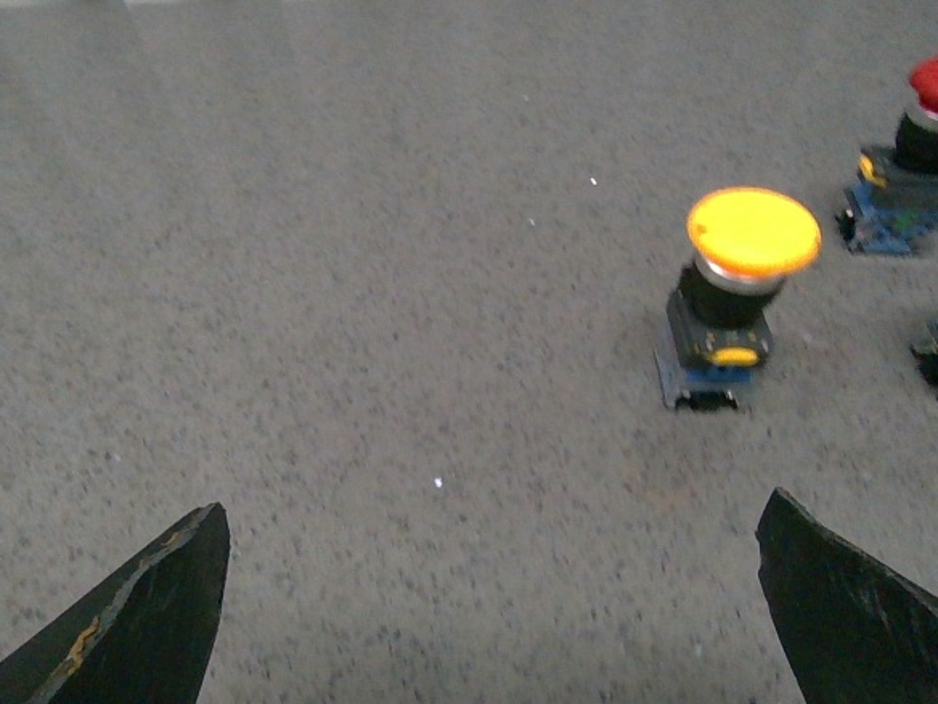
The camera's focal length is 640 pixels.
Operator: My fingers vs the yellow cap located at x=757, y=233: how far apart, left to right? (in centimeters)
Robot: right by 9.6
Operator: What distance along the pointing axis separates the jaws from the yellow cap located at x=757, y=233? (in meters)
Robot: 0.119
